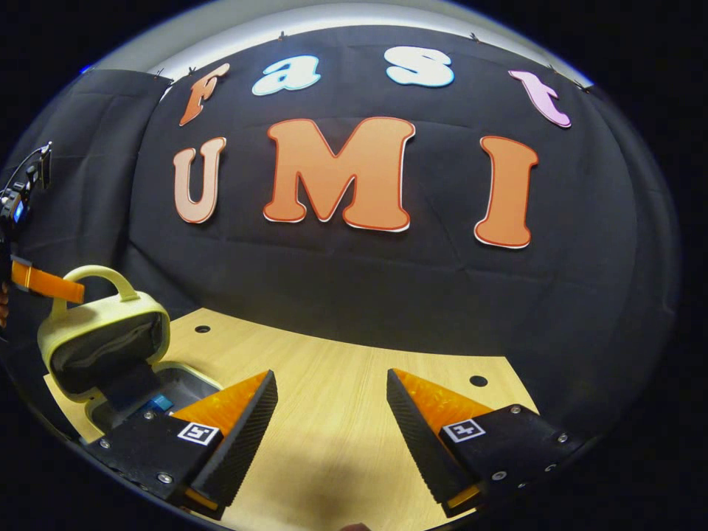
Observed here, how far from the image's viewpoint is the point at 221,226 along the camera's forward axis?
594 millimetres

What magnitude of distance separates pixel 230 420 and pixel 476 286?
0.576m

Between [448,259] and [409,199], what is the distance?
0.178 meters

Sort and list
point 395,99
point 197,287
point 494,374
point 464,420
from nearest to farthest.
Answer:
point 464,420 → point 395,99 → point 494,374 → point 197,287

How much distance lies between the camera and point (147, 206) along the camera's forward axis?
626mm

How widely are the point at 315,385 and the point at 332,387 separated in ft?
0.126

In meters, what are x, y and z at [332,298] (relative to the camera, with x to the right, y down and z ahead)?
(-0.054, 0.097, 0.609)

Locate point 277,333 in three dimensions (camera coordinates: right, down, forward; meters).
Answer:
(-0.225, 0.232, 0.653)

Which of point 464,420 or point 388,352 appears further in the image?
point 388,352

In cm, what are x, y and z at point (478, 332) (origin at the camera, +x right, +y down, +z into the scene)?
(34.8, 20.5, 56.7)

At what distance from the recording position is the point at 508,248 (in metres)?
0.480

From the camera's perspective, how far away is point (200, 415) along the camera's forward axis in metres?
0.072

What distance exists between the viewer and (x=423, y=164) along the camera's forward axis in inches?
18.36

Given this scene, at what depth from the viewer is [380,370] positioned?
21.12 inches

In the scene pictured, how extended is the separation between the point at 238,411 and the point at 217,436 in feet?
0.096

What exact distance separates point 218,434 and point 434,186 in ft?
1.803

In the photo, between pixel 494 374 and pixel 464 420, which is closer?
pixel 464 420

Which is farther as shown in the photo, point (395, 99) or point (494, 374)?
point (494, 374)

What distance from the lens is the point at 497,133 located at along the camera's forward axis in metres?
0.404

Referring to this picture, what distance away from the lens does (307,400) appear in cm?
40.8

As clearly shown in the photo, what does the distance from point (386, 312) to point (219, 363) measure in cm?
45.2

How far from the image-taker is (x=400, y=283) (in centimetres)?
56.1

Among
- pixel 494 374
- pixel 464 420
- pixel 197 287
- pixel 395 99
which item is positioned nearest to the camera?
pixel 464 420
